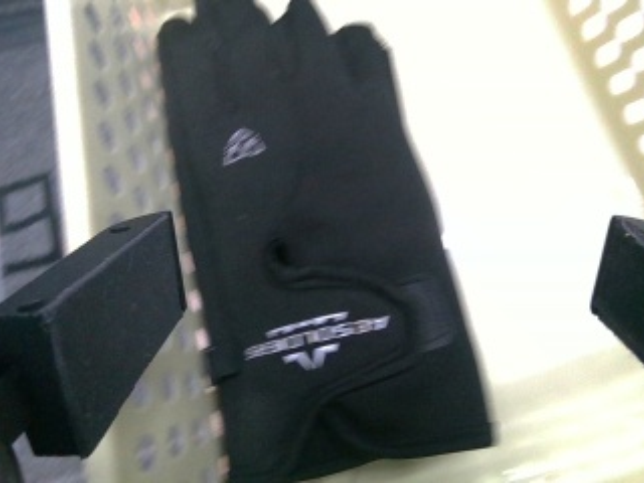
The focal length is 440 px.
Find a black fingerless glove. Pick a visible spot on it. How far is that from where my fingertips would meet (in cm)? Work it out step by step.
Where the fingertips would meet: pixel (399, 249), depth ≈ 11.2 cm
Black fingerless glove: pixel (327, 250), depth ≈ 15.6 cm
Forward = object depth − fingertip depth = 15.6 − 11.2 = 4.4 cm
Right of the fingertips ≈ -2.2 cm
Down from the fingertips ≈ 0.1 cm
Distance = √(forward² + right² + down²) = √(4.4² + (-2.2)² + 0.1²) = 4.9 cm
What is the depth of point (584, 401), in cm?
16.9
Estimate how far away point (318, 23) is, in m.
0.185
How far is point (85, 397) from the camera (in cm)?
6.1
